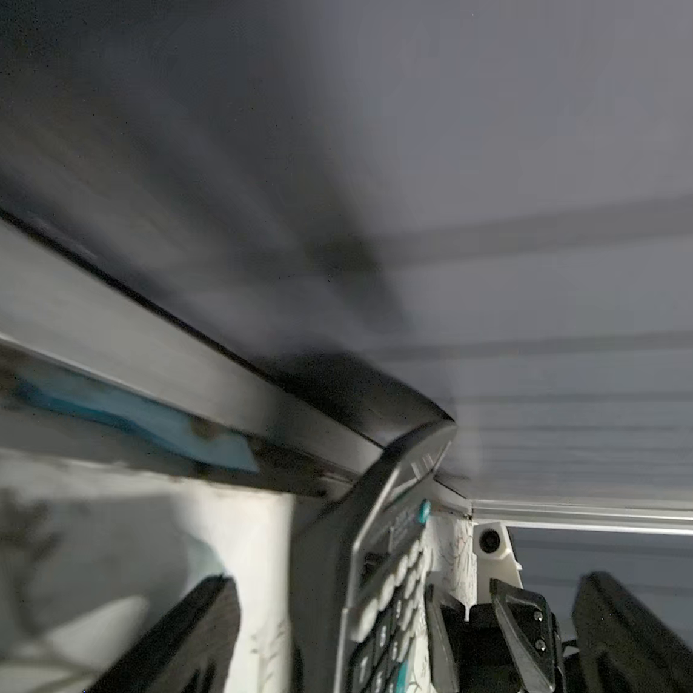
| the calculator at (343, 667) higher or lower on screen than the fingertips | lower |
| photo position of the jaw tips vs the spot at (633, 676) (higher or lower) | higher |
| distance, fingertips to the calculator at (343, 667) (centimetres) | 5.7 |
